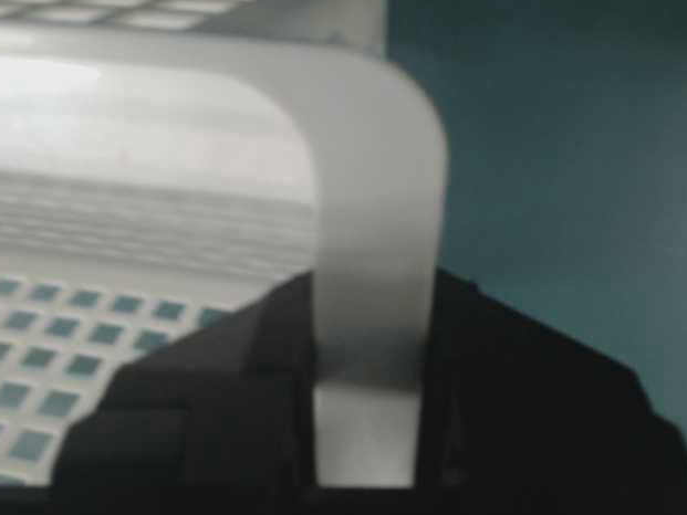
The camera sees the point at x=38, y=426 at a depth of 8.2 inches.
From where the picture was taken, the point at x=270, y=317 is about 4.4 inches away.
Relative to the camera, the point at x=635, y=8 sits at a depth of 7.5 inches.
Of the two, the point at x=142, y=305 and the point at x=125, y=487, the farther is the point at x=142, y=305.
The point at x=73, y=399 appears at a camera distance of 8.9 inches.
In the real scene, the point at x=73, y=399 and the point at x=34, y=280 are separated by 2.2 inches, point to point.
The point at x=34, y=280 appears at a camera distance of 10.2 inches.
